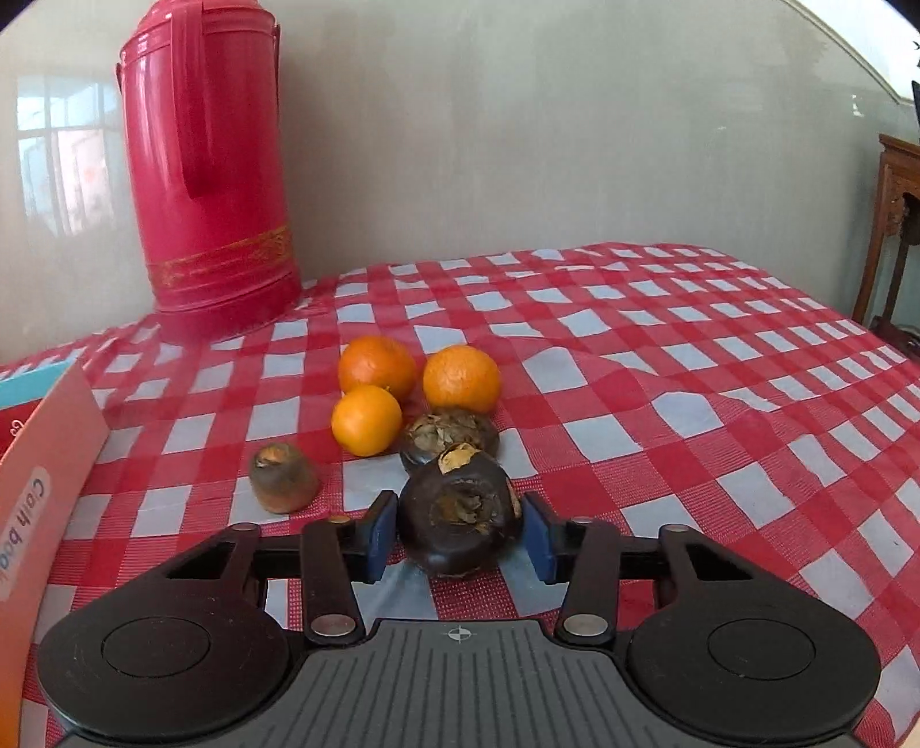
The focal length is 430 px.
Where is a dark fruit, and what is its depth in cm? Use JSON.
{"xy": [458, 512], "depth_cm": 13.4}
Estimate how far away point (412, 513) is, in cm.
13.6
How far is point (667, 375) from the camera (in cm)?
25.3
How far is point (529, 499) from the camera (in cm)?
13.2
